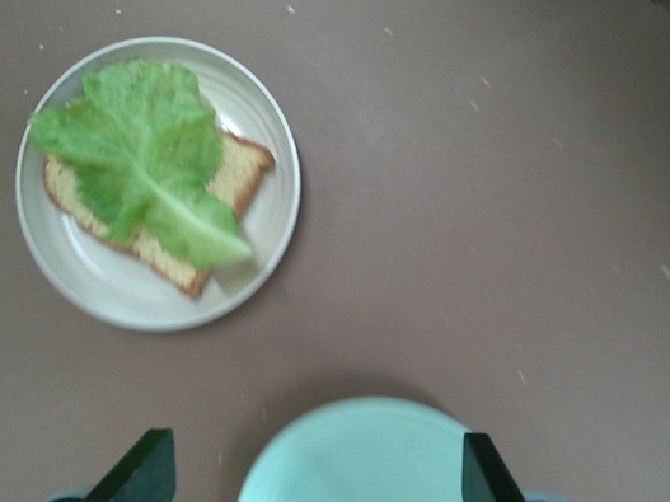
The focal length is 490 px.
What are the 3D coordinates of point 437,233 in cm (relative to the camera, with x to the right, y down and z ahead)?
(7.4, -1.3, 34.9)

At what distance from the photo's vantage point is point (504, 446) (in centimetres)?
34.1

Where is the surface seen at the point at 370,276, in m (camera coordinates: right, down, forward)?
(0.026, 0.018, 0.352)

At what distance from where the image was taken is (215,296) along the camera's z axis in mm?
351

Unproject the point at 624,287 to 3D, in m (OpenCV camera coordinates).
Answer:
(0.204, 0.026, 0.336)

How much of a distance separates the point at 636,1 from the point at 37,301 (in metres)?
0.487

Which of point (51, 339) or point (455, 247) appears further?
point (51, 339)

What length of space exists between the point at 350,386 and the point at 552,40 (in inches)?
11.27

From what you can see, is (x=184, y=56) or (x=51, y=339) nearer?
(x=184, y=56)

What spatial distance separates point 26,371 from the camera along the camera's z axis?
37.5 cm

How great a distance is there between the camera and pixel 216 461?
14.09 inches

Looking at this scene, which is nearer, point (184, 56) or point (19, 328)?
point (184, 56)

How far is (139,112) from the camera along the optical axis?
1.074 ft

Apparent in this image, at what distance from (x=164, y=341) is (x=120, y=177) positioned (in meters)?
0.123

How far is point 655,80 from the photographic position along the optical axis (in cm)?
33.7

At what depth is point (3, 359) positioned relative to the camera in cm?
37.7

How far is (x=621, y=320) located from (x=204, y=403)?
1.000 feet

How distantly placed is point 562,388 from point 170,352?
28.4 cm

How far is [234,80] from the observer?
1.115 feet

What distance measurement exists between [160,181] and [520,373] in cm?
27.6

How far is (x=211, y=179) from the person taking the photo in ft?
1.109
